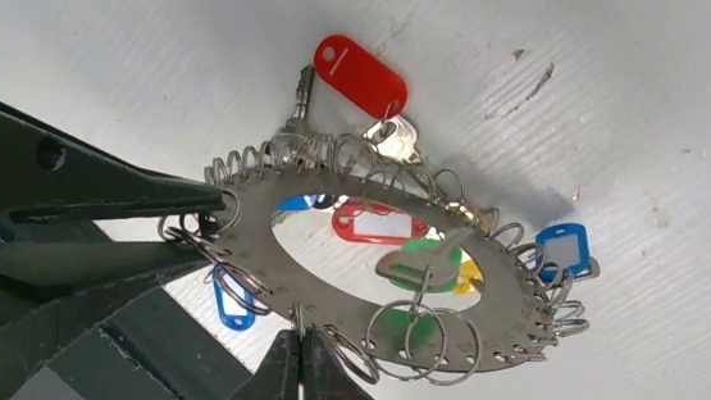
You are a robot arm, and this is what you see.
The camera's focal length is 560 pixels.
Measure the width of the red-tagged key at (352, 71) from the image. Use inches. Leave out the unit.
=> 0.8
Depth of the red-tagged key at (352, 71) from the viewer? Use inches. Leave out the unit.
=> 10.0
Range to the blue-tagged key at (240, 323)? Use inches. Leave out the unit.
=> 13.3
